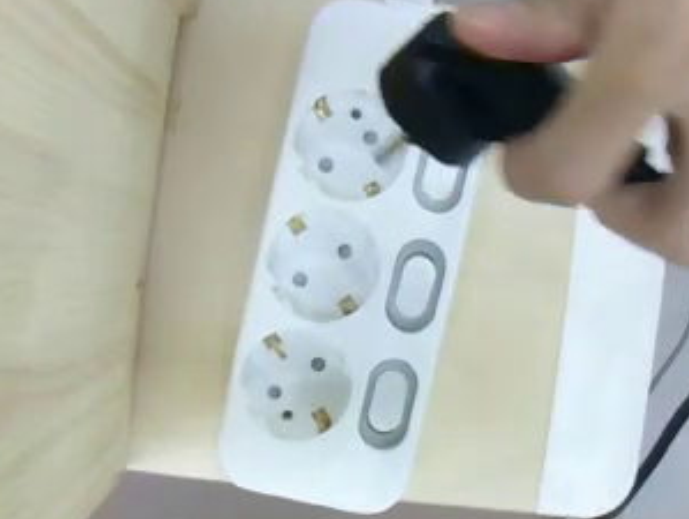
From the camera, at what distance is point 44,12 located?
17.3 centimetres

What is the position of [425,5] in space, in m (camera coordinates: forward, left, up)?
(0.294, -0.029, 0.092)

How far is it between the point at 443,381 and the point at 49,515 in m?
0.166

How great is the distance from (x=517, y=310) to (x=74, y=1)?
0.691ft

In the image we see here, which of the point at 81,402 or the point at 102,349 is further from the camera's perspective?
the point at 102,349

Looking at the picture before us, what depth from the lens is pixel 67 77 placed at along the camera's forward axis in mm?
196

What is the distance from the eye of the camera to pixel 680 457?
4.297 feet

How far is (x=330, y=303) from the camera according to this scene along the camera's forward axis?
0.288 meters

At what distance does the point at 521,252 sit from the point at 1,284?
0.217 meters

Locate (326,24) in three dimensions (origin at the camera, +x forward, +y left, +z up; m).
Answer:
(0.291, 0.007, 0.084)

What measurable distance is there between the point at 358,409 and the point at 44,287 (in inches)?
4.98

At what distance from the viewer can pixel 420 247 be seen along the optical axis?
289 millimetres

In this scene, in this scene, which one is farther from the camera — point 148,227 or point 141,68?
point 148,227

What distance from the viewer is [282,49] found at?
33.0cm

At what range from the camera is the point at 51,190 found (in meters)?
0.197

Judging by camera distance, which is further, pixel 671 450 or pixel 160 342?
pixel 671 450

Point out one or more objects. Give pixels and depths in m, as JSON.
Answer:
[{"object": "power strip", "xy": [351, 287], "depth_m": 0.288}]

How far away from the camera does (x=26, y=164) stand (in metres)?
0.176
